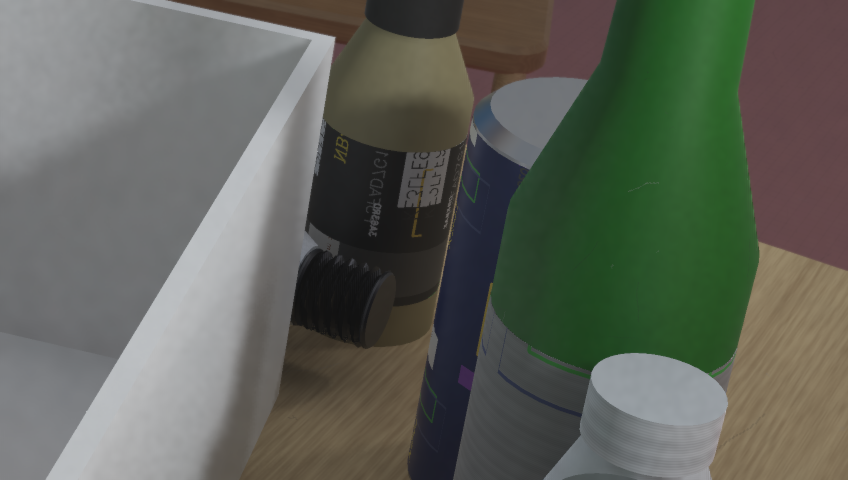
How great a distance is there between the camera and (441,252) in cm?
78.0

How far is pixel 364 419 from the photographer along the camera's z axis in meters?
0.738

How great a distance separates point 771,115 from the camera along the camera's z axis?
3.493 meters

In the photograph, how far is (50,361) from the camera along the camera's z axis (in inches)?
28.83

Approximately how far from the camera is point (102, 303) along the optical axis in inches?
28.85

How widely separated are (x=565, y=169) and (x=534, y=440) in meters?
0.065

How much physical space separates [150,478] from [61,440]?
153 millimetres

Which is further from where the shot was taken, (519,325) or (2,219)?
(2,219)

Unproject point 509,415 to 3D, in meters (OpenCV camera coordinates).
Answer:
(0.020, 0.041, 0.565)

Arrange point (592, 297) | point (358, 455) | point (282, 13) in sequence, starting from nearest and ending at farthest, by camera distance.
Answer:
point (592, 297), point (358, 455), point (282, 13)

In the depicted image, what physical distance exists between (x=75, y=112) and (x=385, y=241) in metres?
0.112

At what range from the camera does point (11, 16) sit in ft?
2.289

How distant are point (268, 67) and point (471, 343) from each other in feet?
0.329

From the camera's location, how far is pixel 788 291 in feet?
2.841

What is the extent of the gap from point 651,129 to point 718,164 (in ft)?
0.060

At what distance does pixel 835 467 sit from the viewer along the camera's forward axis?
0.759m

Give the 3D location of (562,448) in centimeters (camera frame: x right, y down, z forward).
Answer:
(3.2, 4.8, 55.9)

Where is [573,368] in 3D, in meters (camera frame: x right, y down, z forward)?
(0.034, 0.029, 0.550)

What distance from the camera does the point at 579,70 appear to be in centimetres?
352.7

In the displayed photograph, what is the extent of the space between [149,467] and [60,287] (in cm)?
20.0

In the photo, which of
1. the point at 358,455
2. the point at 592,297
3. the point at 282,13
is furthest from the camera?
the point at 282,13

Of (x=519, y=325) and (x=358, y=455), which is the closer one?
(x=519, y=325)

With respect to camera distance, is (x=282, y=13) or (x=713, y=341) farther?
(x=282, y=13)
